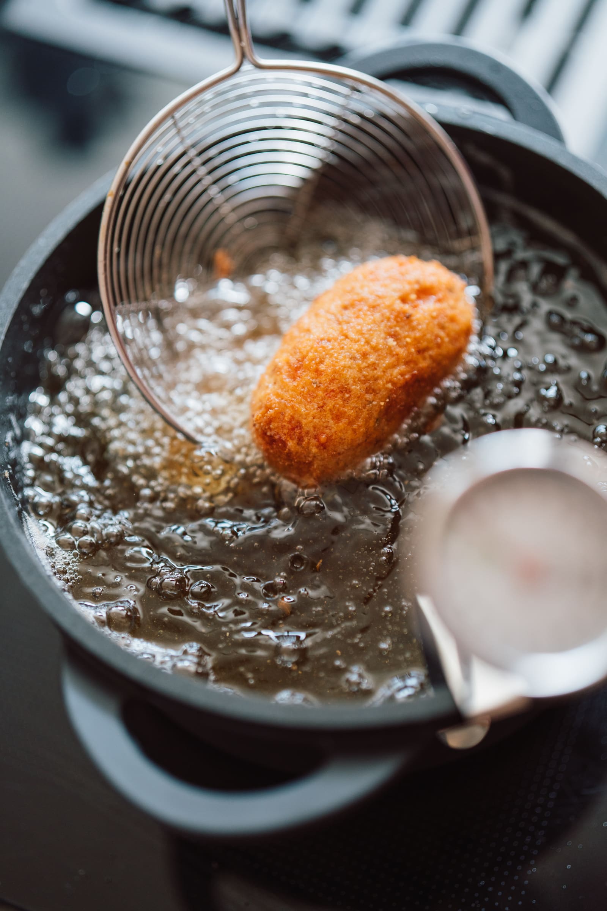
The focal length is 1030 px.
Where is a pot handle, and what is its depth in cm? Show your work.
Pixel: (209, 803)
Edge pixels: (81, 740), (359, 800)
Apparent span = sqrt((359 - 81)**2 + (800 - 740)**2) = 284 px
True span ~ 9.5 cm
Distance = focal length * true span / apparent span = 1030 * 9.5 / 284 = 34.5 cm
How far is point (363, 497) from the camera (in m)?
0.45
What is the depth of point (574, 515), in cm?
37.7
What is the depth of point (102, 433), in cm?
48.4
